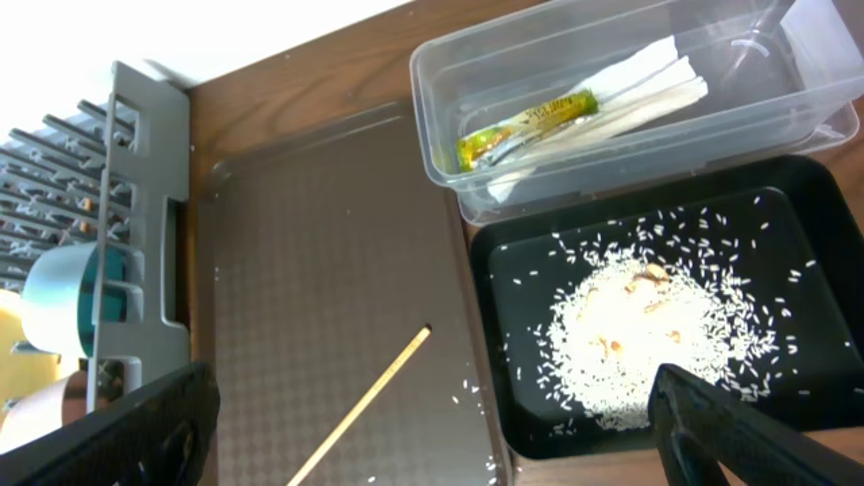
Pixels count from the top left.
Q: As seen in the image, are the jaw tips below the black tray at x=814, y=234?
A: yes
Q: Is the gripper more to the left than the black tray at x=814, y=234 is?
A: yes
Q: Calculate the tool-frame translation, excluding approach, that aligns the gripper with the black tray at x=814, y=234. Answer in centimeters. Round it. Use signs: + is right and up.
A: (30, -6)
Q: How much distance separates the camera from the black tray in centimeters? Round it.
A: 33
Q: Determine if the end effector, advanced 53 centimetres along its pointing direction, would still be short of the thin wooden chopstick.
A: no
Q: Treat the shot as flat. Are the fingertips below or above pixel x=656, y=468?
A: above
